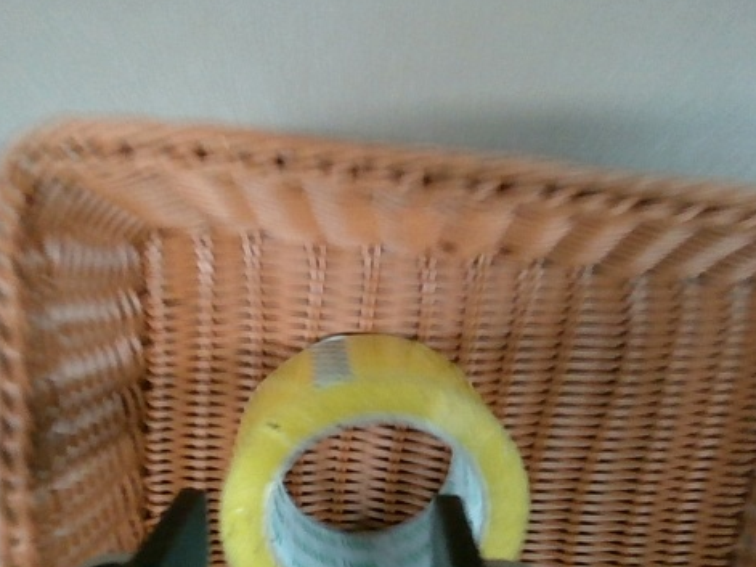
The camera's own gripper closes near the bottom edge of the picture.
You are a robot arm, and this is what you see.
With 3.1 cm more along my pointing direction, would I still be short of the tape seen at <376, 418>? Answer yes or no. yes
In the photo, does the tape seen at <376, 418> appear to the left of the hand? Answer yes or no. no
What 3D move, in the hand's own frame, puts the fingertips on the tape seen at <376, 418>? right by 1.7 cm, up by 2.1 cm and forward by 5.2 cm
